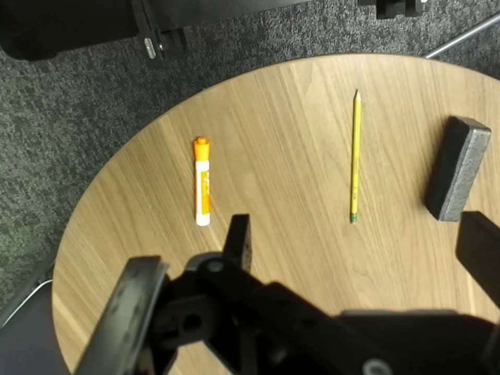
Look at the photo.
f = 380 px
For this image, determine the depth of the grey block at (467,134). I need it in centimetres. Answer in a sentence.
The grey block at (467,134) appears at a camera distance of 45 cm.
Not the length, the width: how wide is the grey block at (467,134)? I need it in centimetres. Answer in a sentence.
The real-world width of the grey block at (467,134) is close to 6 cm.
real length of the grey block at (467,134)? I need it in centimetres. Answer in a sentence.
The longest measurement of the grey block at (467,134) is around 13 cm.
